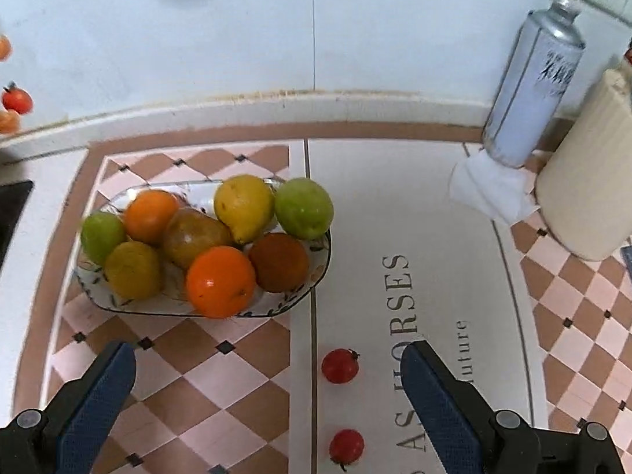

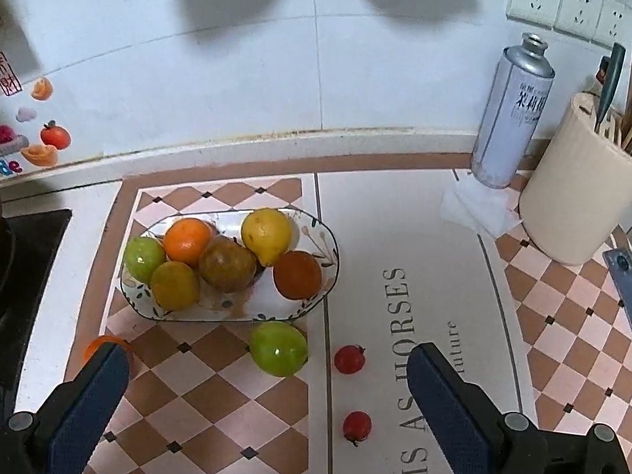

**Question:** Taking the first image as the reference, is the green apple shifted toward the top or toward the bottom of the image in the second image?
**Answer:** Toward the bottom

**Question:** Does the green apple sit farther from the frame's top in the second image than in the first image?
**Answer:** Yes

